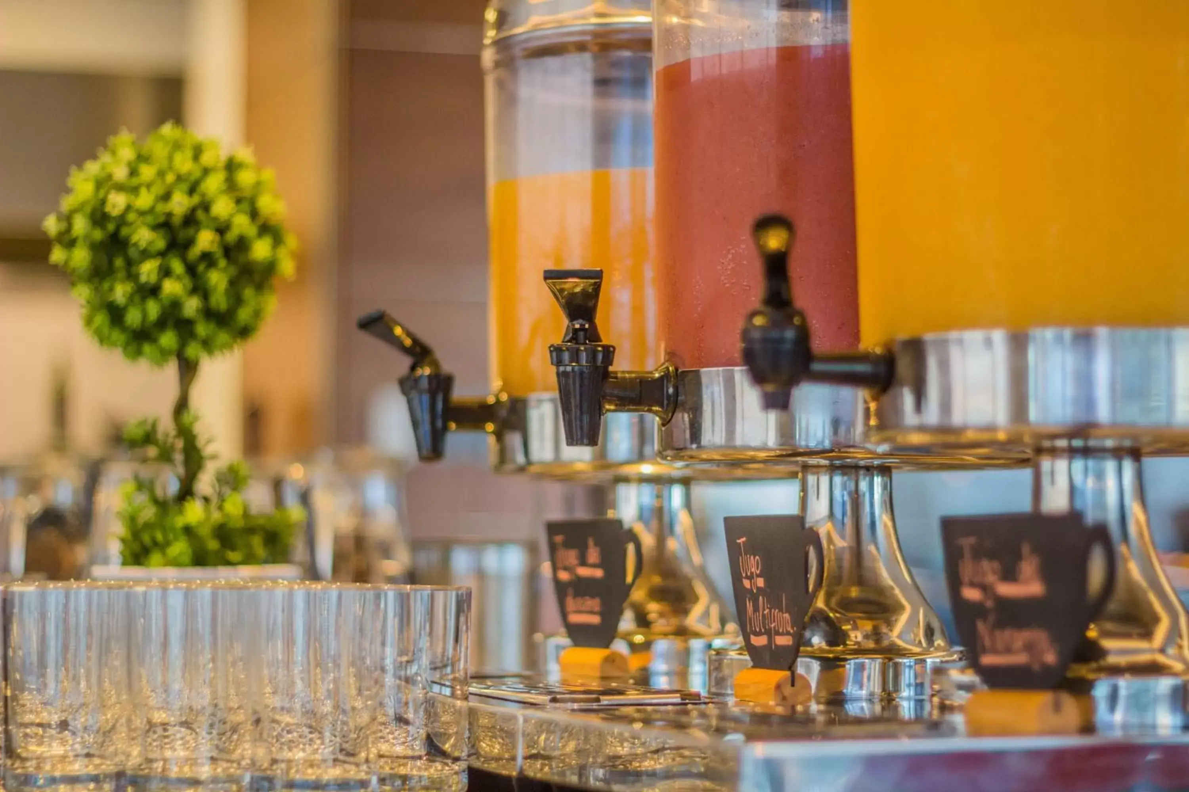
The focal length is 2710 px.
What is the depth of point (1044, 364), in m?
1.375
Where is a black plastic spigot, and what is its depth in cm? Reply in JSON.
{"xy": [792, 332], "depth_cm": 138.0}
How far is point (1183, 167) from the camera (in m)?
1.392
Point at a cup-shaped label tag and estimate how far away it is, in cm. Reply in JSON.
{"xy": [1025, 593], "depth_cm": 136.1}
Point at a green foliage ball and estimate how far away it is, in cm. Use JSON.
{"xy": [172, 246], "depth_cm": 216.1}
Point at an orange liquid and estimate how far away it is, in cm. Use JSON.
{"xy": [571, 244], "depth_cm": 190.4}
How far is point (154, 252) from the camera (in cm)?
213.7
